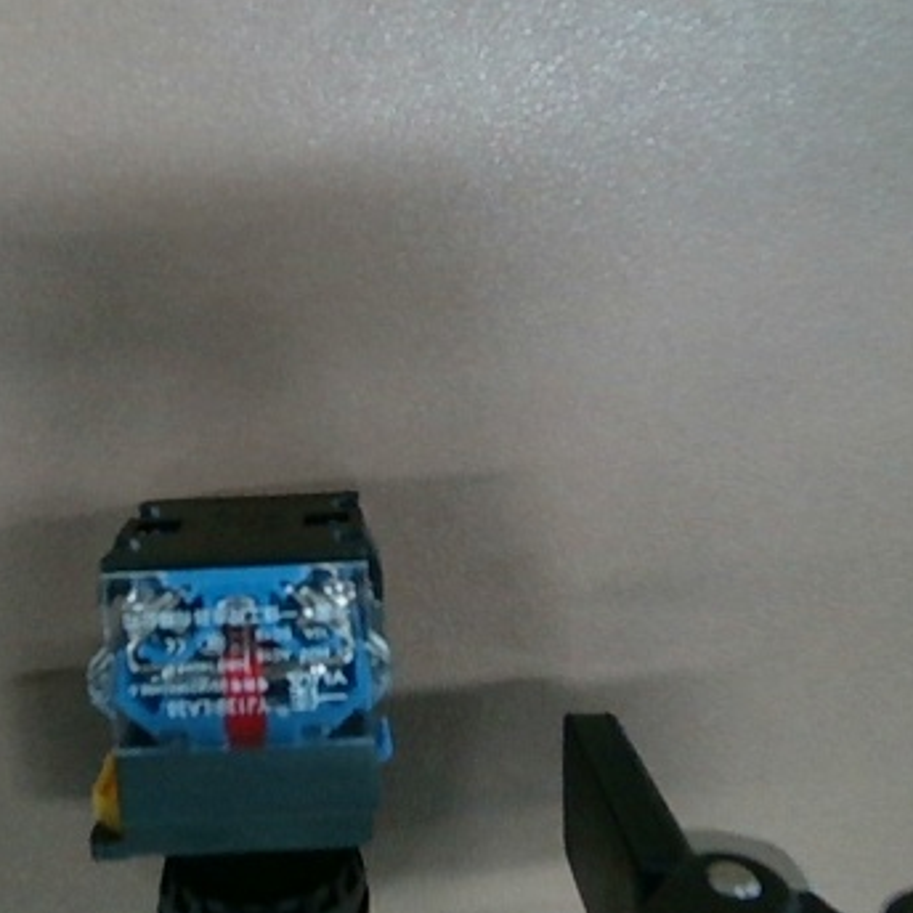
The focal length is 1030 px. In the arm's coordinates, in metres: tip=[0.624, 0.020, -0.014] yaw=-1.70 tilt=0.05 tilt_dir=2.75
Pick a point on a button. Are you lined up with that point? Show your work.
Button: at (242, 691)
Spot straight below the gripper: (268, 736)
Gap right in the picture: about 0.000 m
Gap up in the picture: about 0.026 m
Picture right, in the arm's axes = (cos(yaw), sin(yaw)) = (cos(-1.70), sin(-1.70)) = (-0.129, -0.992)
Picture up, in the arm's axes = (-sin(yaw), cos(yaw)) = (0.992, -0.129)
Move = gap right * picture right + gap up * picture up = 0.000 * (-0.129, -0.992) + 0.026 * (0.992, -0.129) = (0.026, -0.003) m
Goal = tip + move = (0.624, 0.020) + (0.026, -0.003) = (0.650, 0.017) m
Distance to move = sqrt(0.026^2 + (-0.003)^2) = 0.026 m
Lined up (within 0.02 m)? 0.026 >= 0.02, so no
